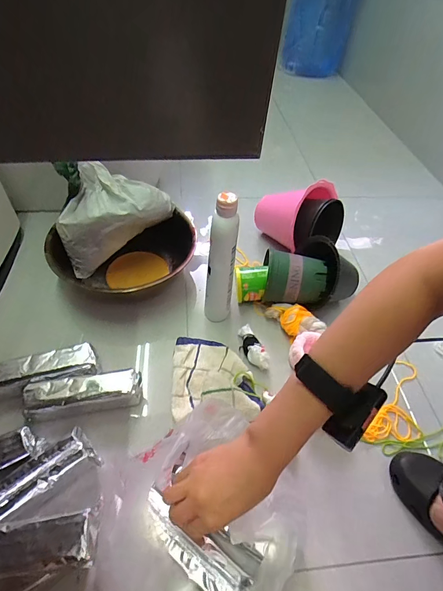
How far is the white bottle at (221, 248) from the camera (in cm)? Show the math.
Edge pixels: (228, 191), (215, 322)
True size: about 21.9 cm
Apparent size = sqrt((228 - 215)^2 + (322 - 191)^2) = 132 px
Focal length: about 340 px
Distance from the camera = focal length * true size / apparent size = 340 * 21.9 / 132 = 56.4 cm
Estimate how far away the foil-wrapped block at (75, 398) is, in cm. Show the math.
Edge pixels: (23, 403), (141, 384)
True size: about 18.5 cm
Apparent size = sqrt((141 - 23)^2 + (403 - 384)^2) = 120 px
Distance from the camera = focal length * true size / apparent size = 340 * 18.5 / 120 = 52.4 cm
